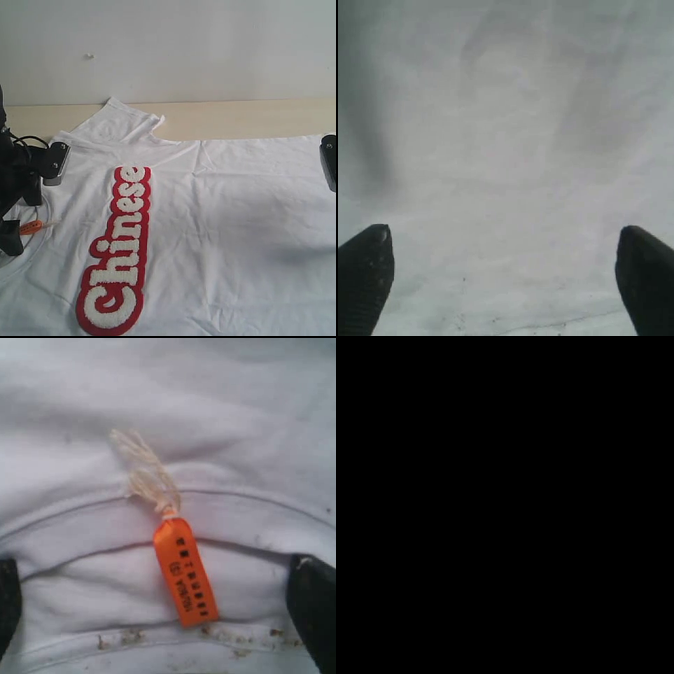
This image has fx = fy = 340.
The ribbed collar at pixel (66, 527) is at a depth of 12 centimetres.
The ribbed collar at pixel (66, 527) lies at a distance from the small orange tag at pixel (186, 571) of about 4 centimetres.
By my estimate, the small orange tag at pixel (186, 571) is 11 centimetres from the camera.
The surface at (236, 511) is at a depth of 12 centimetres.
The photo places the surface at (255, 556) at a depth of 13 centimetres.
distance from the surface at (13, 655) to the surface at (255, 556) is roughly 10 centimetres
The vector from the surface at (8, 435) to the surface at (203, 522) has a length of 7 centimetres.
